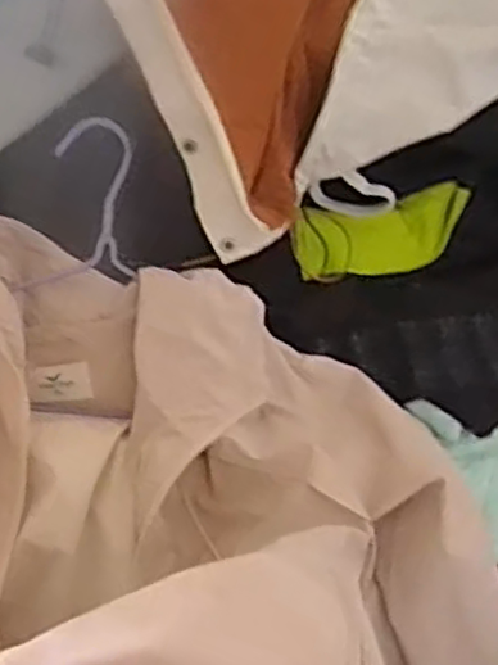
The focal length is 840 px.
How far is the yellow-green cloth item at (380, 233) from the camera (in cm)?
77.9
